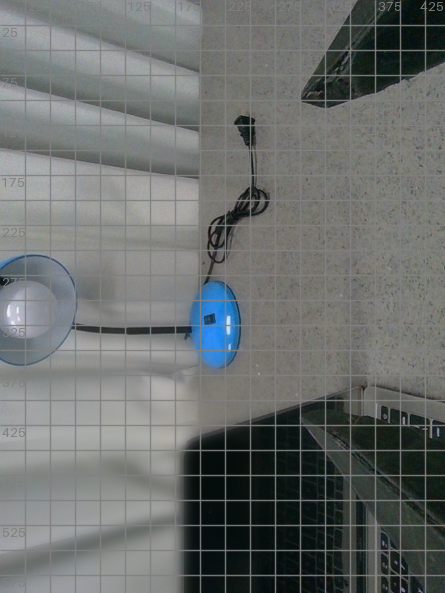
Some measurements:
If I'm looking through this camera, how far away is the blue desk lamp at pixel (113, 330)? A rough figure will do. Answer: about 55cm
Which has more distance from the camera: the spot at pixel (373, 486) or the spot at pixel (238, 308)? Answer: the spot at pixel (238, 308)
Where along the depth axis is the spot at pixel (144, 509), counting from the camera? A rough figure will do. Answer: about 60cm
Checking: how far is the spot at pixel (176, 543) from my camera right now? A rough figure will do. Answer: about 64cm
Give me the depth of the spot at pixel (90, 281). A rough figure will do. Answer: about 57cm
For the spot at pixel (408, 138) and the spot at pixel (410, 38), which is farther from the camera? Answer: the spot at pixel (408, 138)
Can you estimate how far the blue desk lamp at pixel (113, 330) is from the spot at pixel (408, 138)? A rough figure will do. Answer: about 44cm
